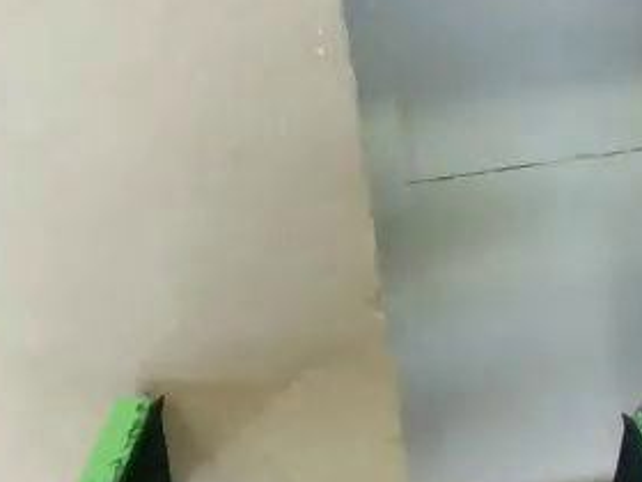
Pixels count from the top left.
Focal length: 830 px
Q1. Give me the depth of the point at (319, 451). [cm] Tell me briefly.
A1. From the viewpoint of this photo, the point at (319, 451) is 15.5cm away.

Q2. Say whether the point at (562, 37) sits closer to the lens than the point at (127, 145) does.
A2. Nope

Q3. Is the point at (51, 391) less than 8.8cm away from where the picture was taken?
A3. Nope

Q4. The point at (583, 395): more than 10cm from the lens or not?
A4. Yep

